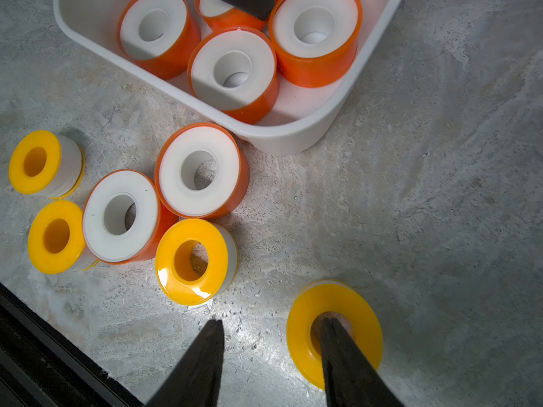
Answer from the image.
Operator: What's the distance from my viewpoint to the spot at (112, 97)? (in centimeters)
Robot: 22.9 centimeters
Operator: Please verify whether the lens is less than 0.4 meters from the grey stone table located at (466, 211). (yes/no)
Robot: yes
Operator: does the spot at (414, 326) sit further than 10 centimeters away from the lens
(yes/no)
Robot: yes
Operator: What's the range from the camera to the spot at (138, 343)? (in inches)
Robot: 7.3 inches
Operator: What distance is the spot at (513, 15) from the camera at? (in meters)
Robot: 0.175 meters
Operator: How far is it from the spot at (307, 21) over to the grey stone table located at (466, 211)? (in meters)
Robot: 0.177 meters
